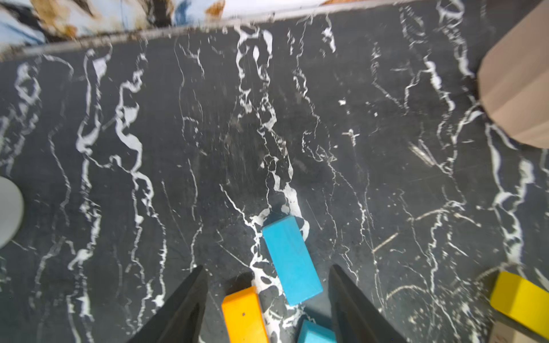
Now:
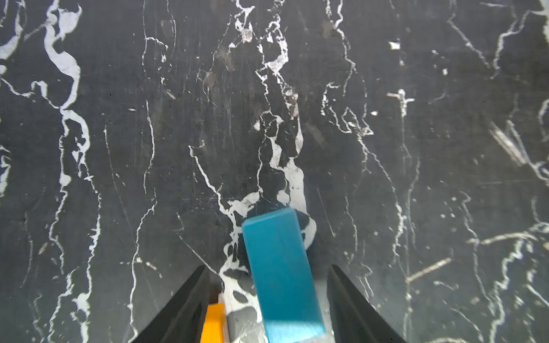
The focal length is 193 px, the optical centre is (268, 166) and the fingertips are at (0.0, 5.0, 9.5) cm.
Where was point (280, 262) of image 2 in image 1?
[289, 251]
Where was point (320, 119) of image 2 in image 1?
[302, 155]
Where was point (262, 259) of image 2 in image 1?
[277, 251]
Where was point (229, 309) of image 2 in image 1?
[259, 289]
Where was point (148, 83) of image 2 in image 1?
[188, 147]
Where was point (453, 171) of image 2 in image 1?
[390, 176]
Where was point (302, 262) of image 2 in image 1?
[303, 249]
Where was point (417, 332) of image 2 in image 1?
[384, 285]
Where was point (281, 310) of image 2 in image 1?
[293, 280]
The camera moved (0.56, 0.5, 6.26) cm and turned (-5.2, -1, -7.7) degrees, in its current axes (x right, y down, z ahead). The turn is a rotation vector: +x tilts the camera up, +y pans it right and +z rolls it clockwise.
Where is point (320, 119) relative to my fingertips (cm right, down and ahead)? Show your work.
In image 1: (302, 155)
Lens distortion: small, but non-square pixels can throw off triangulation
Depth by eye: about 11.7 cm
Right of the camera: about 3.2 cm
Down from the camera: about -2.7 cm
From the fingertips = (right, down, depth) - fingertips = (3.2, -2.7, 11.7) - (0.0, 5.0, 9.5) = (3.2, -7.7, 2.2) cm
Between the fingers? no
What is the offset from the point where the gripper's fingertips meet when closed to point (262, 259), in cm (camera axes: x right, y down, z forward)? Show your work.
In image 1: (277, 251)
Lens distortion: small, but non-square pixels can throw off triangulation
Depth by eye: about 9.6 cm
Right of the camera: about -0.3 cm
Down from the camera: about 4.3 cm
From the fingertips = (right, down, depth) - fingertips = (-0.3, 4.3, 9.6) - (0.0, 5.0, 9.5) = (-0.3, -0.7, 0.1) cm
Between the fingers? yes
